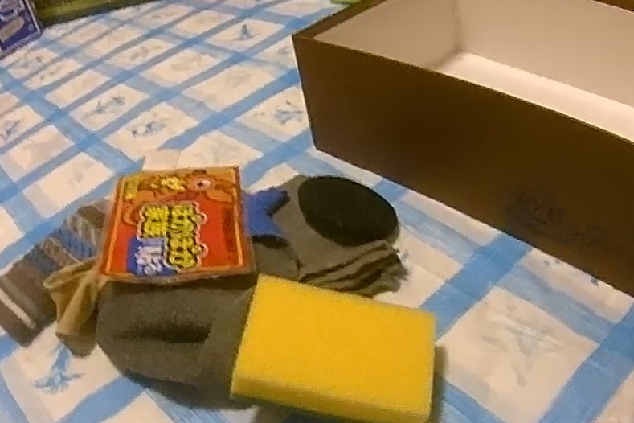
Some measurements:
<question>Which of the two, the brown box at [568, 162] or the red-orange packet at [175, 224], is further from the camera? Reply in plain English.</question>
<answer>The red-orange packet is the farther one.</answer>
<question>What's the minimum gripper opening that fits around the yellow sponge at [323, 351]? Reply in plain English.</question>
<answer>7.3 cm wide.</answer>
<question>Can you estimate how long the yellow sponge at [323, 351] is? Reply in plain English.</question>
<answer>Maybe 10.9 cm.</answer>
